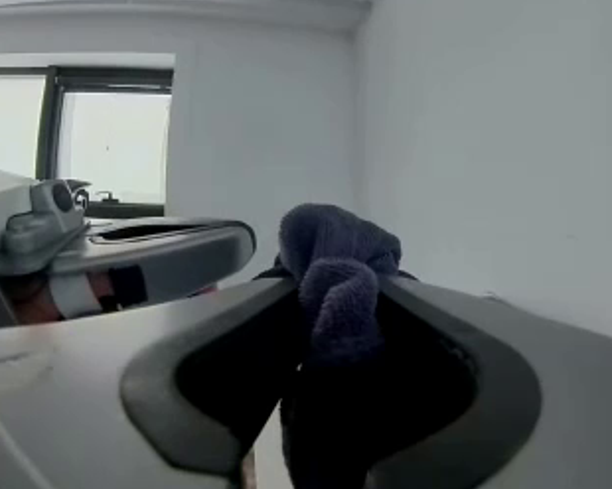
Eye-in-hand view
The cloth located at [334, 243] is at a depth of 11.6 centimetres.
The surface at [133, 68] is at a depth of 148.5 centimetres.
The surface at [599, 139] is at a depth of 37.8 centimetres.
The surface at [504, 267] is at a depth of 69.5 centimetres.
